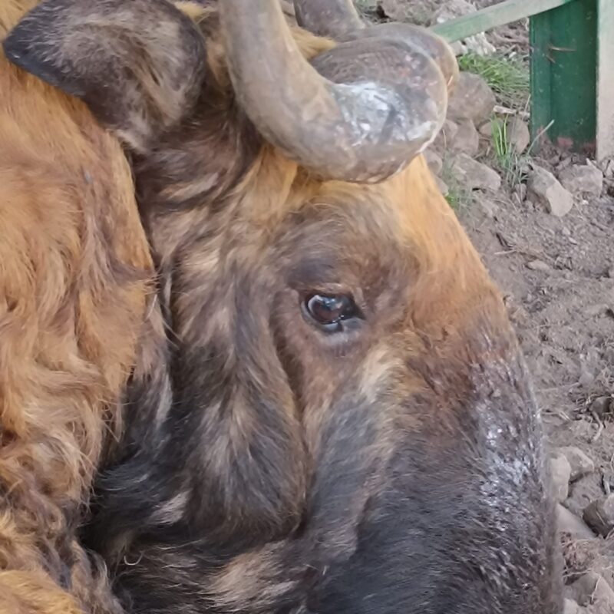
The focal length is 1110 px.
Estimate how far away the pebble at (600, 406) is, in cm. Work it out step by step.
Edge pixels: (589, 407), (613, 407)
Physical size ≈ 8.7 cm
Size in pixels = 613 − 589 = 24 px
Depth = focal length × physical size ÷ size in pixels = 1110 × 8.7 ÷ 24 = 402.4 cm
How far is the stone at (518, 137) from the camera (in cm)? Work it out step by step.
Edge pixels: (516, 116), (518, 153)
Physical size ≈ 18.8 cm
Size in pixels = √((518 − 516)² + (153 − 116)²) = 37 px
Depth = focal length × physical size ÷ size in pixels = 1110 × 18.8 ÷ 37 = 564.0 cm
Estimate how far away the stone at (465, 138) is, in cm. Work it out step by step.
Edge pixels: (467, 119), (467, 155)
Physical size ≈ 17.4 cm
Size in pixels = 155 − 119 = 36 px
Depth = focal length × physical size ÷ size in pixels = 1110 × 17.4 ÷ 36 = 536.5 cm
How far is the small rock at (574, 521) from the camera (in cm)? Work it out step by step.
Edge pixels: (557, 511), (595, 537)
Physical size ≈ 14.1 cm
Size in pixels = √((595 − 557)² + (537 − 511)²) = 46 px
Depth = focal length × physical size ÷ size in pixels = 1110 × 14.1 ÷ 46 = 340.2 cm
